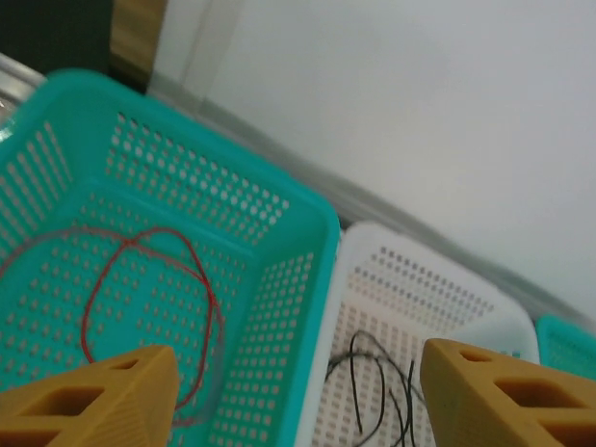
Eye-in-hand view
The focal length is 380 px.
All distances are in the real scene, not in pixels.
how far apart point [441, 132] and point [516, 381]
About 14 in apart.

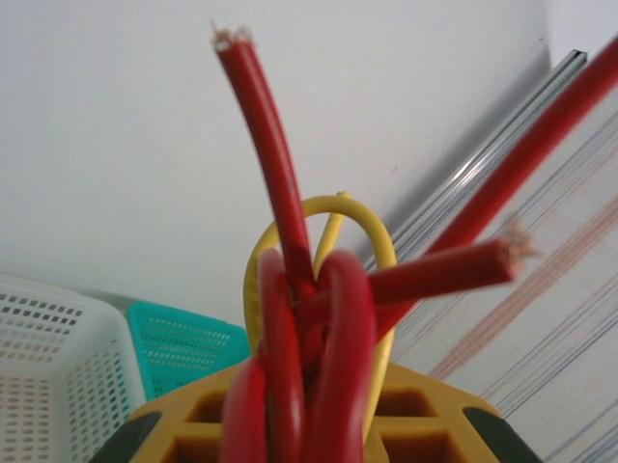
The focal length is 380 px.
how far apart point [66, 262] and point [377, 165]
About 22 in apart.

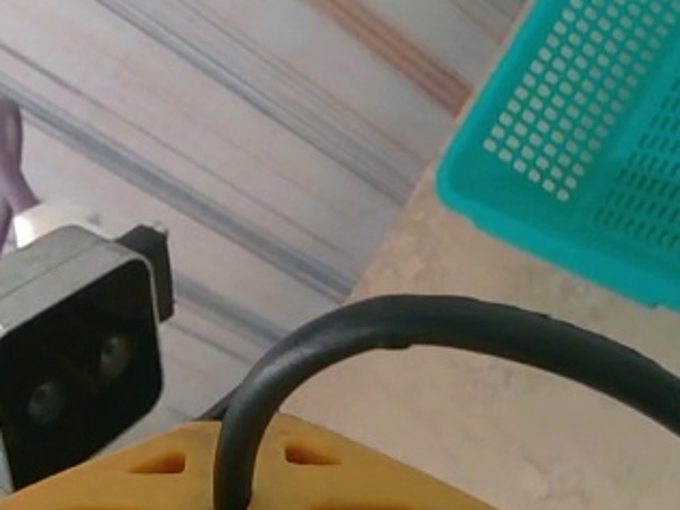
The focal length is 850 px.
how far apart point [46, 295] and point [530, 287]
About 20 in apart.

